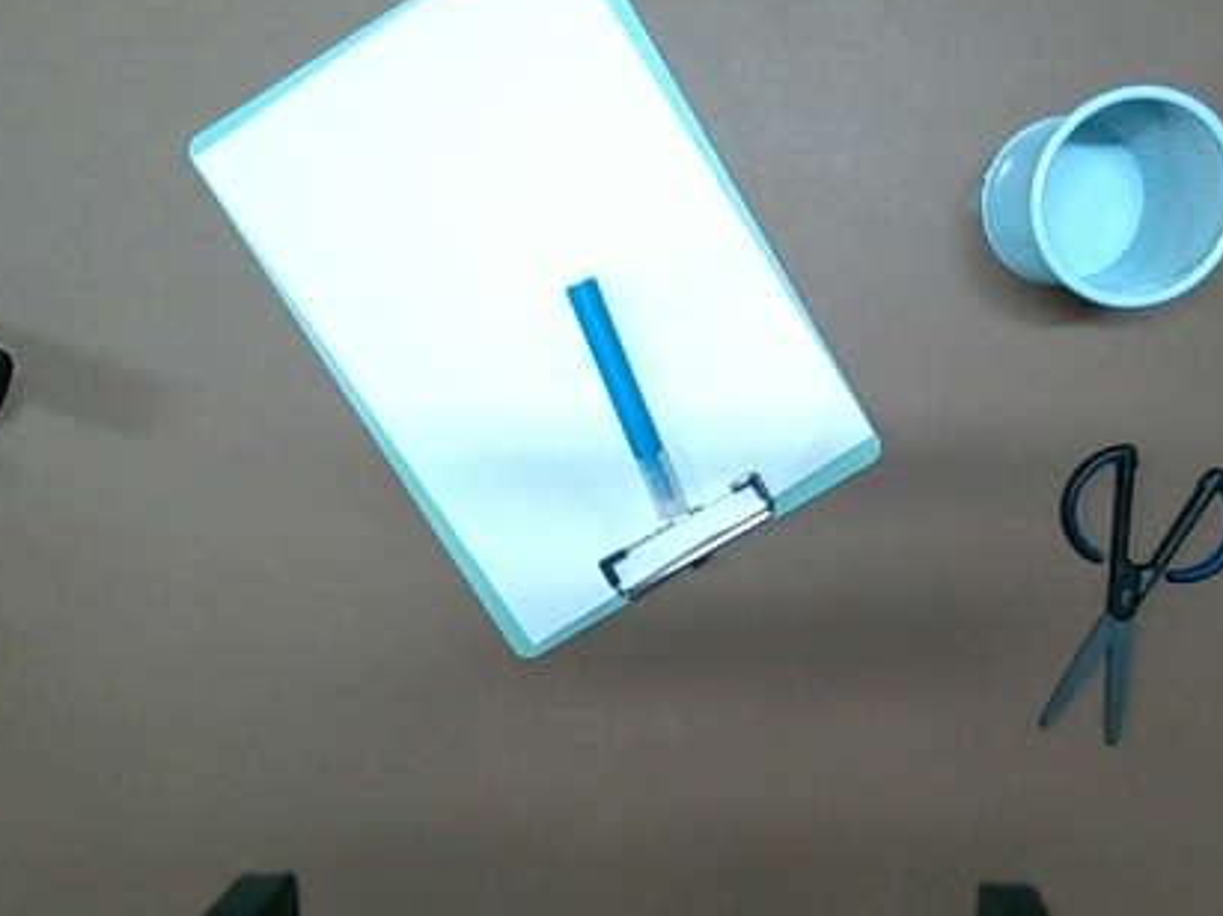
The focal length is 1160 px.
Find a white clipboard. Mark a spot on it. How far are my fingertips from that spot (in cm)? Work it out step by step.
Where the fingertips would meet: pixel (648, 912), depth ≈ 16.4 cm
White clipboard: pixel (525, 266), depth ≈ 57.3 cm
Forward = object depth − fingertip depth = 57.3 − 16.4 = 40.9 cm
Right of the fingertips ≈ -8.8 cm
Down from the fingertips ≈ -17.3 cm
Distance = √(forward² + right² + down²) = √(40.9² + (-8.8)² + (-17.3)²) = 45.3 cm
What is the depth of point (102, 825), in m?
0.630
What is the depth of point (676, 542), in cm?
59.7
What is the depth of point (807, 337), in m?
0.581
